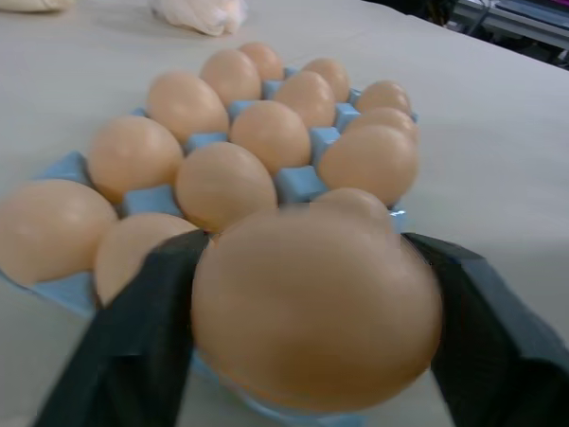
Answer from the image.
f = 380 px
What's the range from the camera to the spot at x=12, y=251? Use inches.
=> 4.5 inches
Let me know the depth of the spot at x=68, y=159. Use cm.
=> 16.1 centimeters
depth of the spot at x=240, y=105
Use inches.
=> 8.0 inches
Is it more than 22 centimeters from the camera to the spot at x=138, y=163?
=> No
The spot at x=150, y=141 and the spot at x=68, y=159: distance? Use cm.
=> 4.2 centimeters
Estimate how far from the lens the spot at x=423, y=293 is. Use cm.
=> 7.2 centimeters
